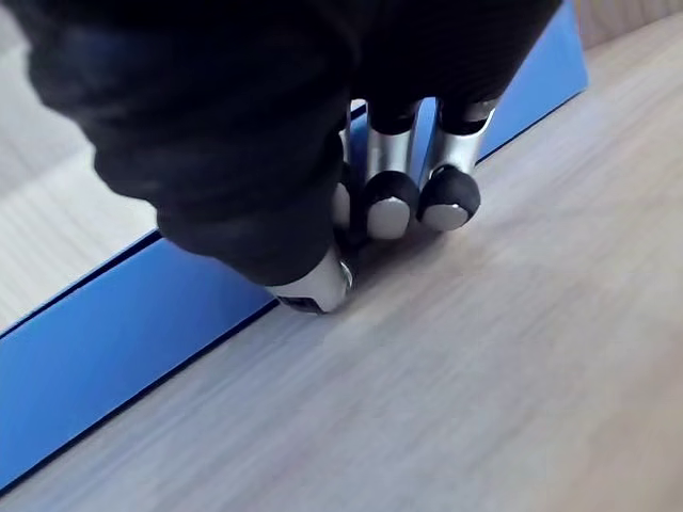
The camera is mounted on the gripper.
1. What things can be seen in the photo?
A robot hand with a black covering and silver-and-black fingers, a long blue strip-like object, and a pale wood-grain surface.
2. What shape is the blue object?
A long, straight, flat strip
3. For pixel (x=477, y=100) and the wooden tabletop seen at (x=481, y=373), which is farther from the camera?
pixel (x=477, y=100)
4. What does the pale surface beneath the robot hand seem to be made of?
Light-coloured wood or wood laminate
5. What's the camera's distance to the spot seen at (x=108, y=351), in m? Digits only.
0.134
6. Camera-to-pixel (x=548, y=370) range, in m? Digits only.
0.069
